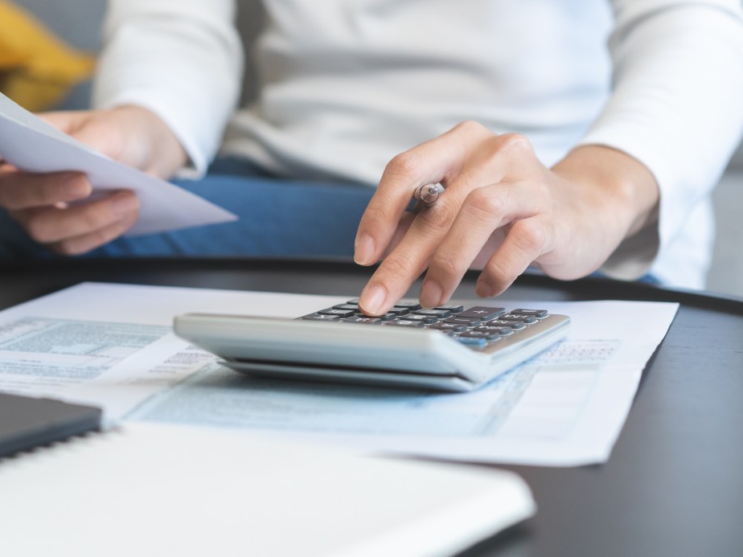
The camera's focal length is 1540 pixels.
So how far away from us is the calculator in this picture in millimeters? approximately 635 millimeters
